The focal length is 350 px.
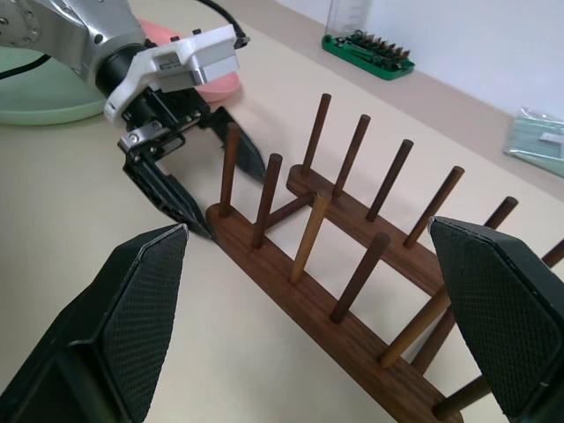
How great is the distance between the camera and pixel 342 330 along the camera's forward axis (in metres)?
0.210

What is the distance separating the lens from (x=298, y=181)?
0.317 m

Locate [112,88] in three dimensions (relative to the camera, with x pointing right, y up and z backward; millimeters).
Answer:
(-122, 91, -254)

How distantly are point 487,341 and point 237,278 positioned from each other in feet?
0.606

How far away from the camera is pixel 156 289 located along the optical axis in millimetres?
78

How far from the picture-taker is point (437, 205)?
24.3 centimetres

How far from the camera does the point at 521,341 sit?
66 millimetres

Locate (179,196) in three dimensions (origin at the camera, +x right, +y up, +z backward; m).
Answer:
(-0.070, 0.011, -0.250)

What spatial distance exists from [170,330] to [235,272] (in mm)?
160

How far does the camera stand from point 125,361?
2.50 inches

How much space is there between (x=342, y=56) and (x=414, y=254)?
46.6 cm

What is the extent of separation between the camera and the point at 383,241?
15.8 cm

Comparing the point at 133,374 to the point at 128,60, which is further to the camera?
the point at 128,60

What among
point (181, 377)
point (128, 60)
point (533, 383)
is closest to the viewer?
point (533, 383)

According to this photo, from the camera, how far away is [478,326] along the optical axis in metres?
0.079

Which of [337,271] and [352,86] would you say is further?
[352,86]

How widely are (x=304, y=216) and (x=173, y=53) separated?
16.4cm

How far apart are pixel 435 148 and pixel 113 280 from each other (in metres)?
0.449

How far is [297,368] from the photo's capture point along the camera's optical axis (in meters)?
0.206

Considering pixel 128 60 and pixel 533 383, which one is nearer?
pixel 533 383

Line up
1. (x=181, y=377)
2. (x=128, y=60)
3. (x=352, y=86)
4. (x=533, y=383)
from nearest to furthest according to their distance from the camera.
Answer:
(x=533, y=383) → (x=181, y=377) → (x=128, y=60) → (x=352, y=86)

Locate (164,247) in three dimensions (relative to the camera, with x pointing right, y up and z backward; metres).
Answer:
(-0.026, -0.008, -0.081)

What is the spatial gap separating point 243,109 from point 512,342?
38.5 centimetres
